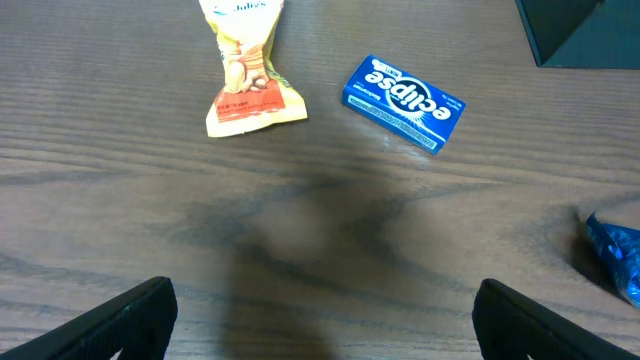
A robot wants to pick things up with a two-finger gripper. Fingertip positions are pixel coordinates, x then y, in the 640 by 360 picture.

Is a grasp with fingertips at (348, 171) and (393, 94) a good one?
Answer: No

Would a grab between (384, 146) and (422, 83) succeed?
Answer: Yes

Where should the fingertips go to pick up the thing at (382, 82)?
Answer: [[369, 152], [433, 76]]

